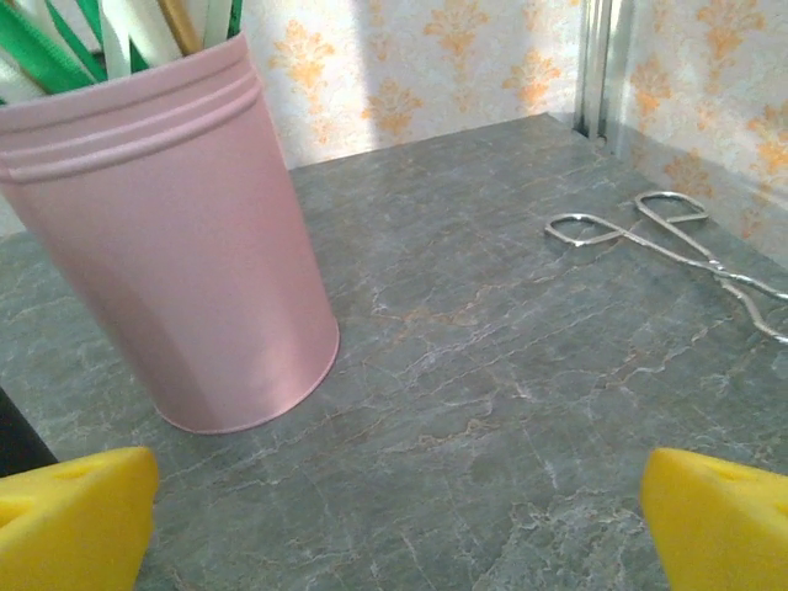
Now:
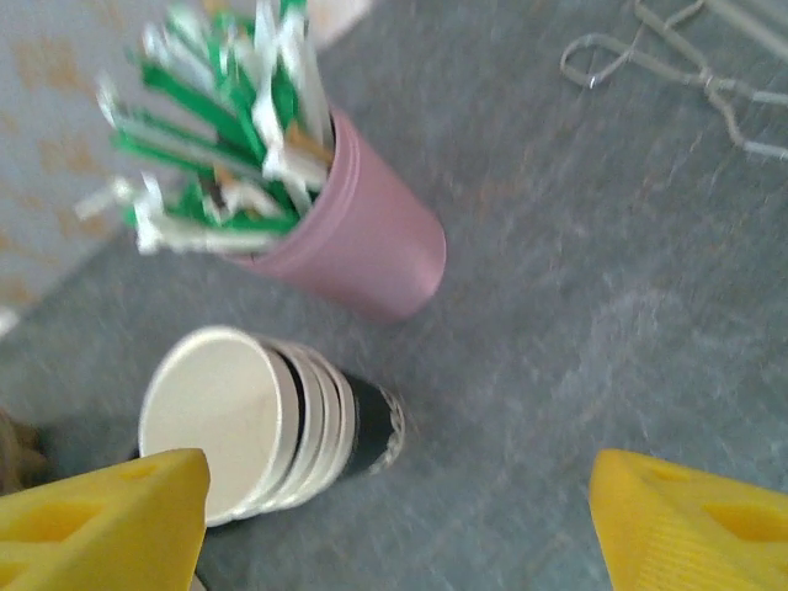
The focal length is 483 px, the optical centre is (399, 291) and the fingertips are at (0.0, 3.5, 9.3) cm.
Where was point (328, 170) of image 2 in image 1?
[179, 54]
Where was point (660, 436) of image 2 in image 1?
out of view
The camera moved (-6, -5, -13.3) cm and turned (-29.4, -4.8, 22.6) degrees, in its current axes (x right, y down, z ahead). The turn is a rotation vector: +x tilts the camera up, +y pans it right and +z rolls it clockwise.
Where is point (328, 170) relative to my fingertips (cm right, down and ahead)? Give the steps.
In image 1: (179, 54)
Lens distortion: small
Without the rotation = (179, 54) rotated by (29.4, 4.8, -22.6) degrees = (-22, -195)
Shift in y = -195 - 170 = -365 px
Pixels from centre = -195 - 291 = -486 px
Depth = (focal length * move down - pixels from centre * move ahead) / shift = (483 * (-5) - (-486) * (-13.3)) / (-365) = (-2415 - 6463.8) / (-365) = -8878.8 / (-365) = 24.3 cm
Right of the camera = (x - centre x) * depth / focal length = (328 - 399) * 24.3 / 483 = -3.6 cm
Down from the camera = (y - centre y) * depth / focal length = (170 - 291) * 24.3 / 483 = -6.1 cm
From the fingertips = (right, down, depth) - fingertips = (-3.6, -6.1, 24.3) - (0.0, 3.5, 9.3) = (-3.6, -9.6, 15.0) cm
Between the fingers? no
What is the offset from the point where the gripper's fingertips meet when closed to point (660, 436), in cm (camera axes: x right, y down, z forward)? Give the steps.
In image 1: out of view, so can't triangulate
Depth by eye: about 28.6 cm
Right of the camera: about 15.7 cm
Down from the camera: about 8.7 cm
From the fingertips = (right, down, depth) - fingertips = (15.7, 8.7, 28.6) - (0.0, 3.5, 9.3) = (15.7, 5.2, 19.3) cm
Between the fingers? no
